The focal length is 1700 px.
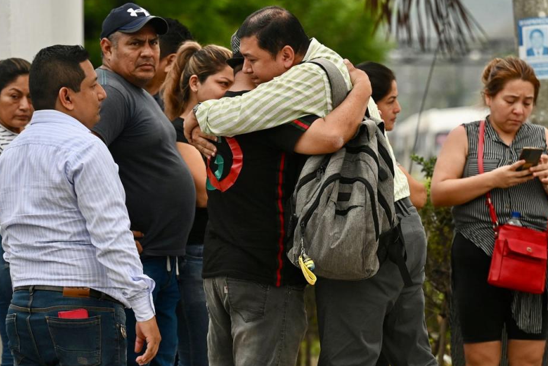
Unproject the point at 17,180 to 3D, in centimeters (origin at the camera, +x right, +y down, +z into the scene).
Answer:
(-99, -1, 653)

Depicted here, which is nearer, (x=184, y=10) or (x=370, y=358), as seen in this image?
(x=370, y=358)

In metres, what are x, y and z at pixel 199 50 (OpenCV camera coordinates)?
(-0.44, -0.78, 9.99)

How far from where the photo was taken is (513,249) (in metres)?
9.19

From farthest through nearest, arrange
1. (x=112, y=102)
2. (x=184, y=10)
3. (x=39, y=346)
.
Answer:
(x=184, y=10), (x=112, y=102), (x=39, y=346)

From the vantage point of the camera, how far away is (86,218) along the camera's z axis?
6395 mm

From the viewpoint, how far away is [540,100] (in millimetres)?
12147

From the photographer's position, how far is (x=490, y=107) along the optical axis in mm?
10014

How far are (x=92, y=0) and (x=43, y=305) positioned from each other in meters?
25.9

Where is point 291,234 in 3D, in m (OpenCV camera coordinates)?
(0.07, 0.21, 6.80)

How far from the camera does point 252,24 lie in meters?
6.99

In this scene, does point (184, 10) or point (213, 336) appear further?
point (184, 10)

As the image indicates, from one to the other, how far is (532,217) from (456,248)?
0.55m

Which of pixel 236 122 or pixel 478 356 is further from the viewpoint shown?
pixel 478 356

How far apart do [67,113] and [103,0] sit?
25.4m

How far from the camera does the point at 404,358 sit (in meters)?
7.63

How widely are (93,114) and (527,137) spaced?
3.70 meters

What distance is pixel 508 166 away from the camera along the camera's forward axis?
9350 mm

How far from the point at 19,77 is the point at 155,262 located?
1561mm

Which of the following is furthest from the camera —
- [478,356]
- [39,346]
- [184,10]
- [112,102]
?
[184,10]

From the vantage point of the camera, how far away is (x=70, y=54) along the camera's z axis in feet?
22.4

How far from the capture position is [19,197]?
6509 millimetres

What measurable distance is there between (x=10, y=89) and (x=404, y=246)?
3.14m
